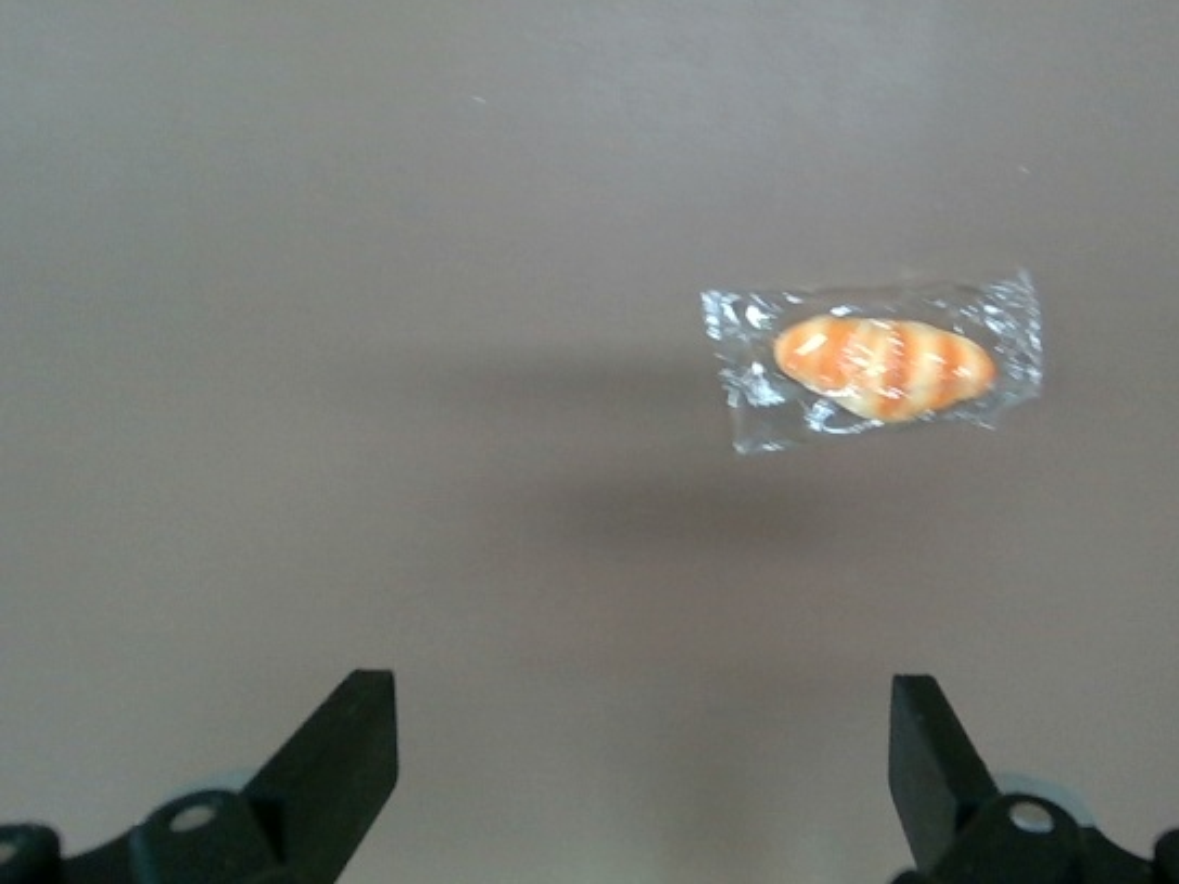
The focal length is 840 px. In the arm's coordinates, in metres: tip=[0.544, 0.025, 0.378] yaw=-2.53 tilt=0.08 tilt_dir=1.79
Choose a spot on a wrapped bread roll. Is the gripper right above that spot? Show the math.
Wrapped bread roll: pixel (878, 367)
Spot straight below the gripper: (695, 315)
Gap right in the image ≈ 0.109 m
Gap up in the image ≈ -0.026 m
Image right, in the arm's axes = (cos(yaw), sin(yaw)) = (cos(-2.53), sin(-2.53)) = (-0.819, -0.574)
Image up, in the arm's axes = (-sin(yaw), cos(yaw)) = (0.574, -0.819)
Move = gap right × image right + gap up × image up = 0.109 × (-0.819, -0.574) + (-0.026) × (0.574, -0.819) = (-0.104, -0.041) m
Target = tip + move = (0.544, 0.025) + (-0.104, -0.041) = (0.440, -0.016) m
Distance to move = √((-0.104)² + (-0.041)²) = 0.112 m
Lined up (within 0.02 m)? 0.112 ≥ 0.02, so no
